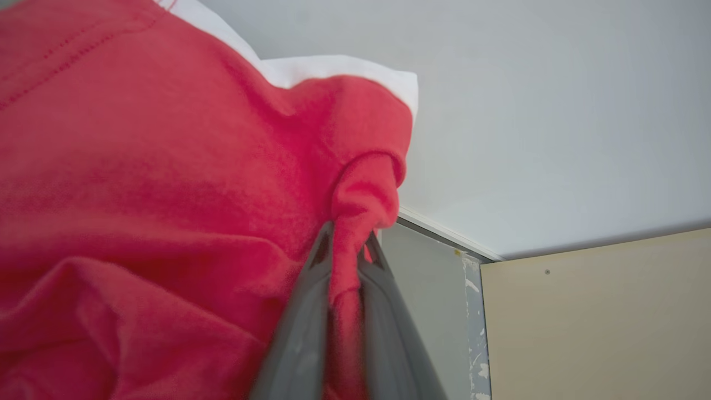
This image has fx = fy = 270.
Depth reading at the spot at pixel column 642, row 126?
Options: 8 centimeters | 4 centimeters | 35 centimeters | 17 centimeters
35 centimeters
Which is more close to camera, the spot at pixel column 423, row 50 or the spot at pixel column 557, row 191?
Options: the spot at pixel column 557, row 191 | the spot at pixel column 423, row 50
the spot at pixel column 423, row 50
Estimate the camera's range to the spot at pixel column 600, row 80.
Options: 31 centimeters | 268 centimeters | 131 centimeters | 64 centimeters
31 centimeters
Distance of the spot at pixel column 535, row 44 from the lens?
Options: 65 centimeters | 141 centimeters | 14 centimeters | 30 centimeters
30 centimeters
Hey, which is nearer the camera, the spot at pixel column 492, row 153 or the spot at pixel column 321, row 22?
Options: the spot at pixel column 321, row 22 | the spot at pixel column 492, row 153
the spot at pixel column 321, row 22
